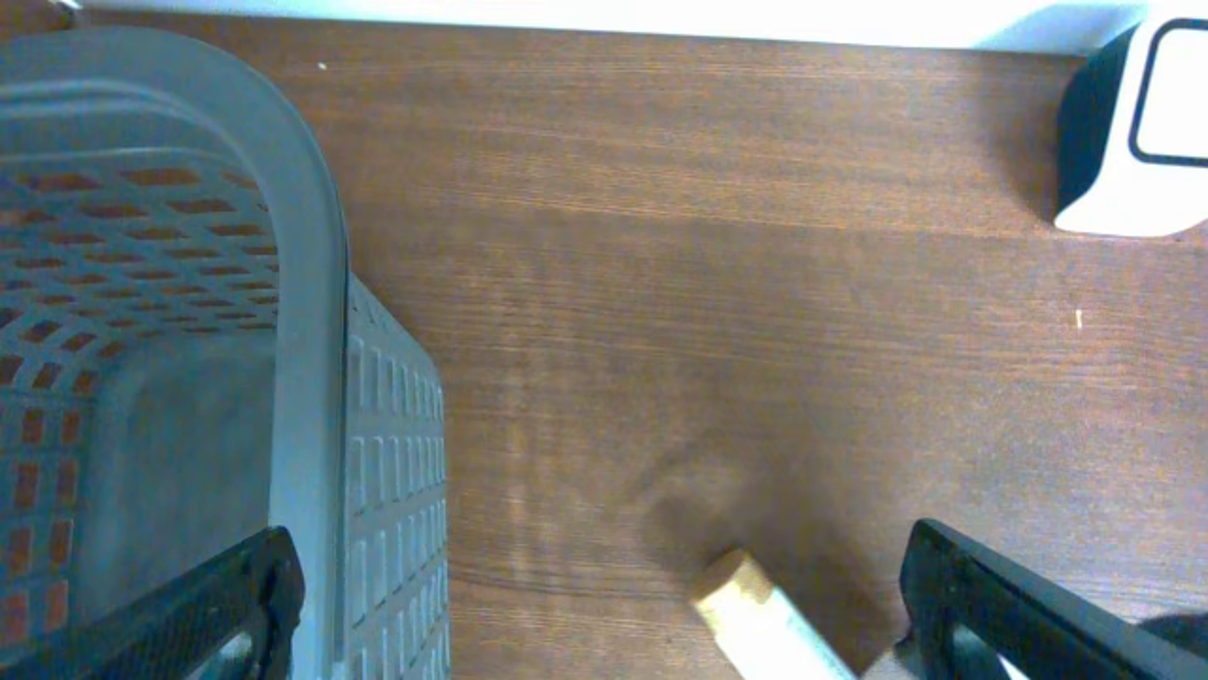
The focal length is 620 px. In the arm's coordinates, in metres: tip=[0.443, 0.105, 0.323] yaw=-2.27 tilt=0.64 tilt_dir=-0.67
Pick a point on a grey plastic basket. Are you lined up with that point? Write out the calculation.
Grey plastic basket: pixel (223, 405)
Where the gripper would land if lowered straight down: (615, 480)
Error right in the picture ≈ -0.276 m
Error up in the picture ≈ 0.050 m
Picture right, in the arm's axes = (cos(yaw), sin(yaw)) = (cos(-2.27), sin(-2.27)) = (-0.644, -0.765)
Picture up, in the arm's axes = (-sin(yaw), cos(yaw)) = (0.765, -0.644)
Move = error right × picture right + error up × picture up = -0.276 × (-0.644, -0.765) + 0.050 × (0.765, -0.644) = (0.216, 0.179) m
Target = tip + move = (0.443, 0.105) + (0.216, 0.179) = (0.659, 0.284) m
Distance to move = √(0.216² + 0.179²) = 0.281 m
Lined up (within 0.02 m)? 0.281 ≥ 0.02, so no
